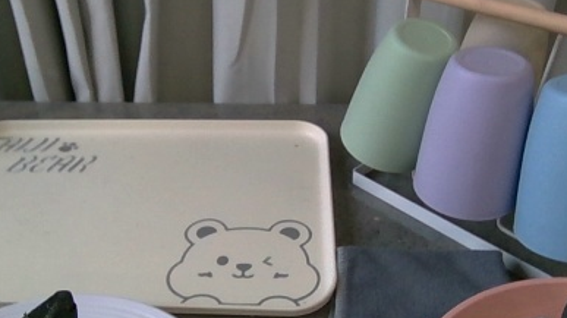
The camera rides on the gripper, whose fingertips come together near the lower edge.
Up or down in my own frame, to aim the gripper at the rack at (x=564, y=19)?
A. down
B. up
A
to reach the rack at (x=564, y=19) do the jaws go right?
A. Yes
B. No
A
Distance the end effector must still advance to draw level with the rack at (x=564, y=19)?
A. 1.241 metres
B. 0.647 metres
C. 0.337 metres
C
